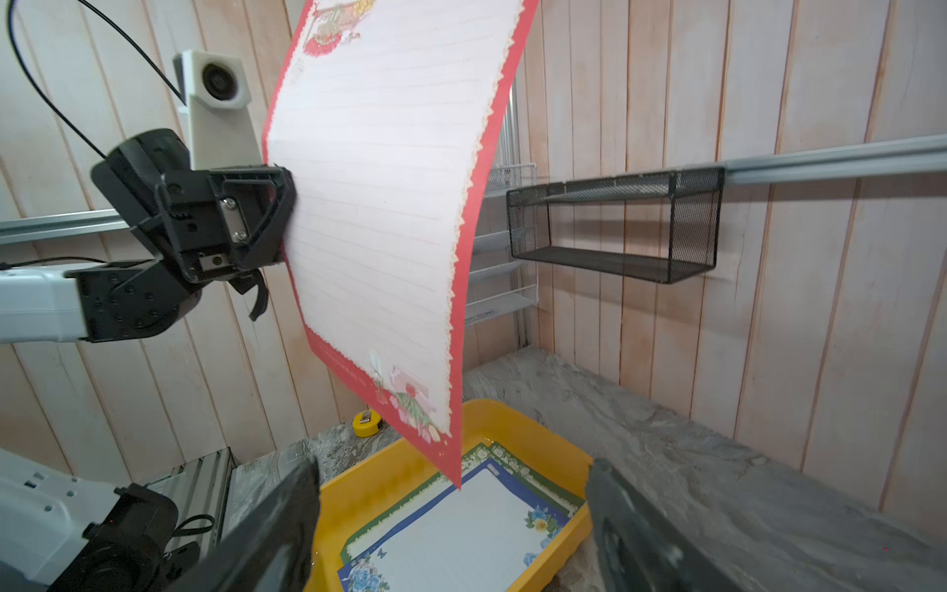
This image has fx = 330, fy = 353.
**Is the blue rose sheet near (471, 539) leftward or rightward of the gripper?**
Hmm, right.

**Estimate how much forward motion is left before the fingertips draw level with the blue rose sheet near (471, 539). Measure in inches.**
The blue rose sheet near (471, 539): 6.9 inches.

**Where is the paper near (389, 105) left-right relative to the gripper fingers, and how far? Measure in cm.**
It's 3.1 centimeters left.

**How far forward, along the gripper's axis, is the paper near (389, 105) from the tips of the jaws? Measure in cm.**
Still 10.6 centimeters.

